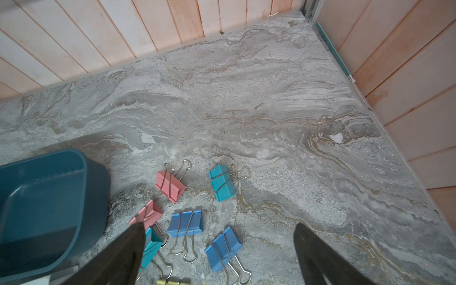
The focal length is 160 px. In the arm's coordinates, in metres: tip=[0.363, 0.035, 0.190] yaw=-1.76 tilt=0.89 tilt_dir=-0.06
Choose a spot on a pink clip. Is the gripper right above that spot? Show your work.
Pink clip: at (149, 214)
Where the gripper would land: (237, 221)
Gap right in the image ~ -0.138 m
Gap up in the image ~ 0.009 m
Image right, in the arm's axes = (cos(yaw), sin(yaw)) = (cos(-1.76), sin(-1.76)) = (-0.188, -0.982)
Image up, in the arm's axes = (-sin(yaw), cos(yaw)) = (0.982, -0.188)
Move = gap right * image right + gap up * image up = -0.138 * (-0.188, -0.982) + 0.009 * (0.982, -0.188) = (0.035, 0.134) m
New position = tip + move = (0.363, 0.035) + (0.035, 0.134) = (0.398, 0.169) m
Length of the move = sqrt(0.035**2 + 0.134**2) = 0.138 m
Lined up (within 0.02 m)? 0.138 >= 0.02, so no
